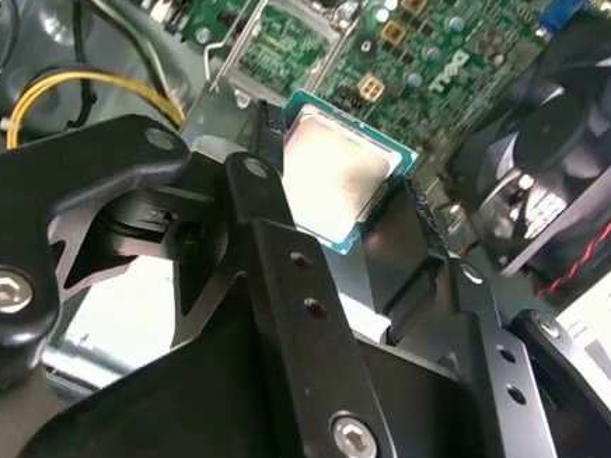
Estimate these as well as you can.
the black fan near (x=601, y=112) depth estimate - 20.6 cm
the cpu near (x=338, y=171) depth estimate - 15.1 cm
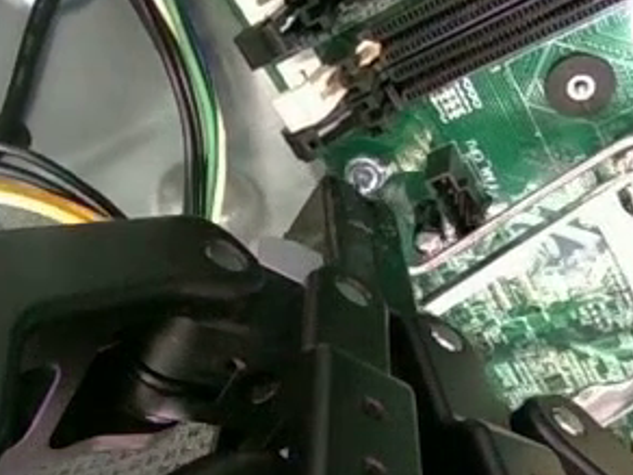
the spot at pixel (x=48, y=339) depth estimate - 9.1 cm
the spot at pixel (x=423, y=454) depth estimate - 10.8 cm
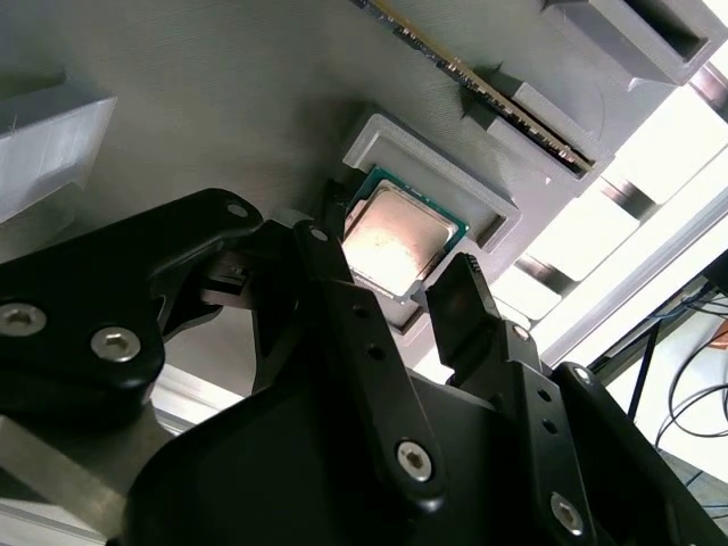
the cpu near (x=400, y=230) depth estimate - 14.4 cm
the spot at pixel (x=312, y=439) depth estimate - 6.7 cm
